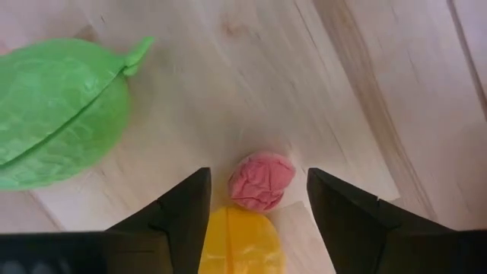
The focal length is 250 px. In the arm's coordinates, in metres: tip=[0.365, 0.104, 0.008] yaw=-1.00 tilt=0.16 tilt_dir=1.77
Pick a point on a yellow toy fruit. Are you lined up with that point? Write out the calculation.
Yellow toy fruit: at (240, 243)
Spot straight below the gripper: (266, 178)
Gap right in the picture: about -0.008 m
Gap up in the picture: about -0.022 m
Picture right, in the arm's axes = (cos(yaw), sin(yaw)) = (cos(-1.00), sin(-1.00)) = (0.540, -0.841)
Picture up, in the arm's axes = (-sin(yaw), cos(yaw)) = (0.841, 0.540)
Move = gap right * picture right + gap up * picture up = -0.008 * (0.540, -0.841) + (-0.022) * (0.841, 0.540) = (-0.023, -0.005) m
Target = tip + move = (0.365, 0.104) + (-0.023, -0.005) = (0.342, 0.099) m
Distance to move = sqrt((-0.023)^2 + (-0.005)^2) = 0.024 m
Lined up (within 0.02 m)? 0.024 >= 0.02, so no
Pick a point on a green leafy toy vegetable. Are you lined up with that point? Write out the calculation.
Green leafy toy vegetable: at (58, 110)
Spot straight below the gripper: (266, 178)
Gap right in the picture: about -0.066 m
Gap up in the picture: about 0.034 m
Picture right, in the arm's axes = (cos(yaw), sin(yaw)) = (cos(-1.00), sin(-1.00)) = (0.540, -0.841)
Picture up, in the arm's axes = (-sin(yaw), cos(yaw)) = (0.841, 0.540)
Move = gap right * picture right + gap up * picture up = -0.066 * (0.540, -0.841) + 0.034 * (0.841, 0.540) = (-0.007, 0.074) m
Target = tip + move = (0.365, 0.104) + (-0.007, 0.074) = (0.358, 0.178) m
Distance to move = sqrt((-0.007)^2 + 0.074^2) = 0.074 m
Lined up (within 0.02 m)? 0.074 >= 0.02, so no
